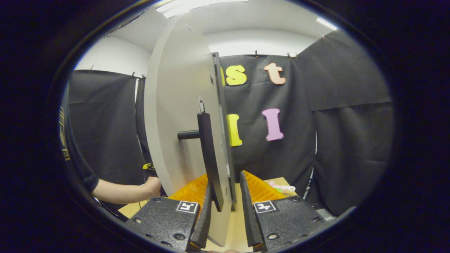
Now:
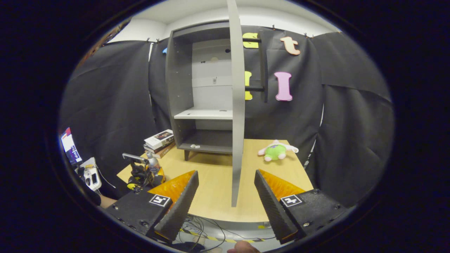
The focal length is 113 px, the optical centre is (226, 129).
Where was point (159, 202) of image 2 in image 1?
on the gripper
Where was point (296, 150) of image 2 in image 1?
[293, 188]
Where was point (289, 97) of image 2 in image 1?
[280, 135]
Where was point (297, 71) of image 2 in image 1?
[285, 103]
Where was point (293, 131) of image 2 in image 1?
[288, 167]
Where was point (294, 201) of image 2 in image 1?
on the gripper
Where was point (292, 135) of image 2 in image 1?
[288, 171]
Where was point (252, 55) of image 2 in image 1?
[237, 94]
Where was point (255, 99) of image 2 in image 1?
[245, 144]
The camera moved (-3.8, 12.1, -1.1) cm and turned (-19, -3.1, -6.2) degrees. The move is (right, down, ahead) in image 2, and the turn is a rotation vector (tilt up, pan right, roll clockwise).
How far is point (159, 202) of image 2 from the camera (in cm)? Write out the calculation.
In image 1: it moves with the camera, so can't triangulate
Depth ≈ 5.7 cm
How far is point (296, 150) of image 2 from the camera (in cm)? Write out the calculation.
In image 1: (293, 188)
Lens distortion: too large to triangulate
Depth ≈ 55.4 cm
